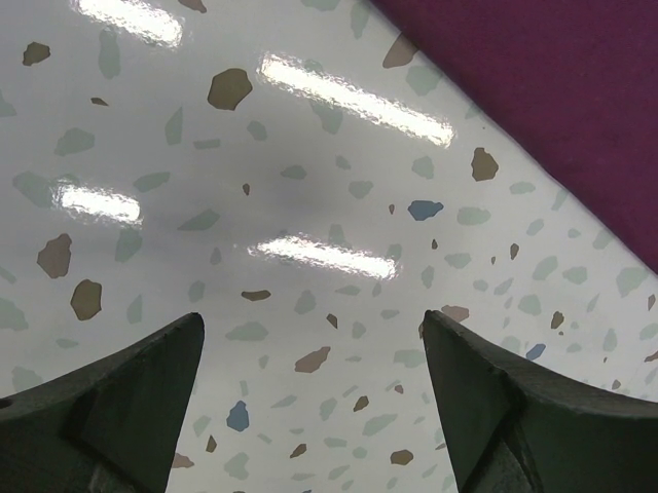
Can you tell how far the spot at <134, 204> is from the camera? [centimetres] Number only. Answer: 16.7
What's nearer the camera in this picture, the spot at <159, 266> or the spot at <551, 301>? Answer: spot at <159, 266>
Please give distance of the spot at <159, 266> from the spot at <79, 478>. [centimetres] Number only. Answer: 11.6
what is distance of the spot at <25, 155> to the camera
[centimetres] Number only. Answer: 15.0
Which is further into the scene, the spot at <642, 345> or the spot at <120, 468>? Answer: spot at <642, 345>
